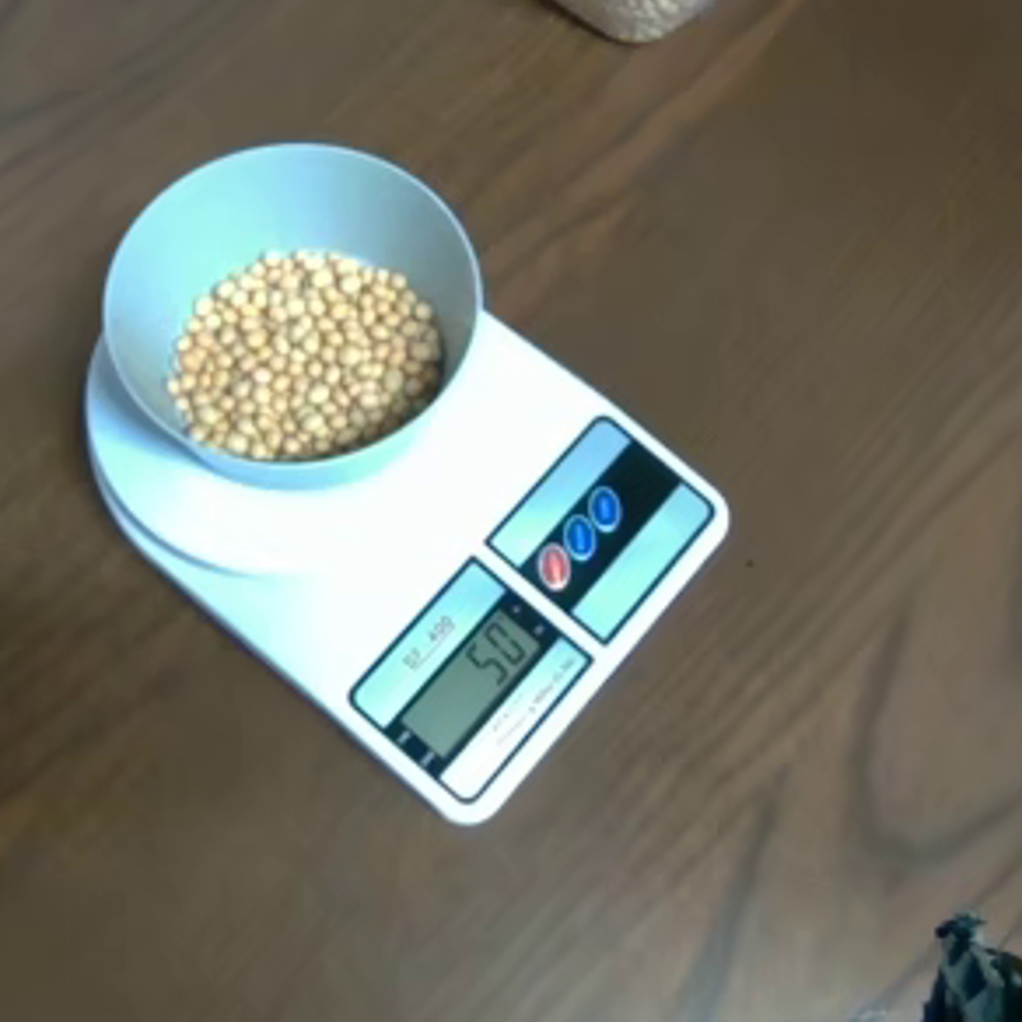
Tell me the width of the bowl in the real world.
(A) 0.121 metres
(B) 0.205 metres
A
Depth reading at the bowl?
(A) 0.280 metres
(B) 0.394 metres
B
